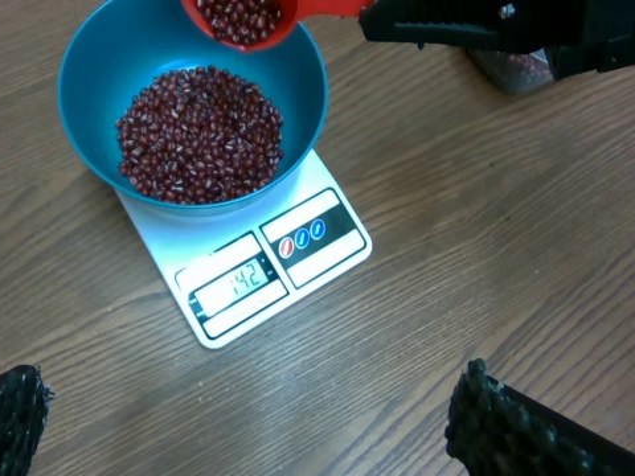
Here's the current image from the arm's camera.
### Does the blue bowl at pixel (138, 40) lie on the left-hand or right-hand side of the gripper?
Left

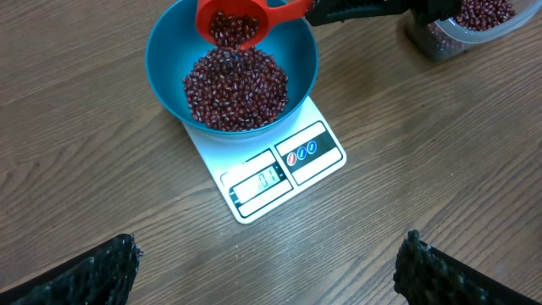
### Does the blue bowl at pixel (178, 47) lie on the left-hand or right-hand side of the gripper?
Left

